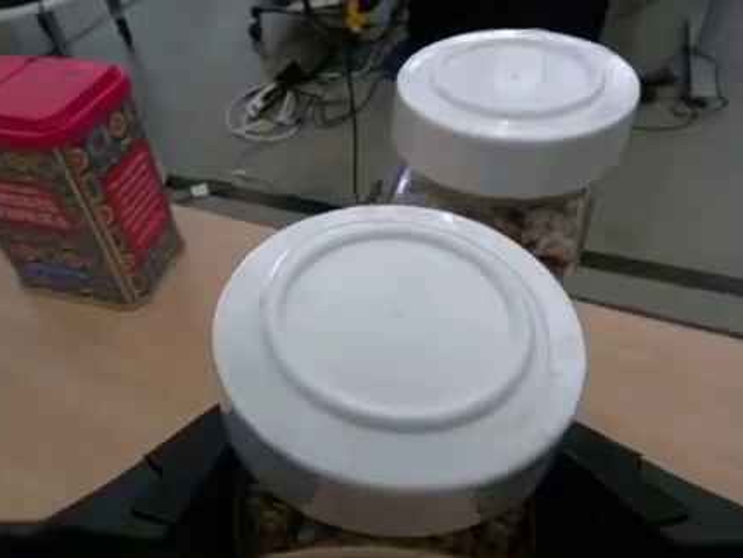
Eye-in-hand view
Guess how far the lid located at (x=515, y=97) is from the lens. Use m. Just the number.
0.102
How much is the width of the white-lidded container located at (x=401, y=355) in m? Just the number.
0.045
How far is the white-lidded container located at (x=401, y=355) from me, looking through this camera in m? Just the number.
0.067
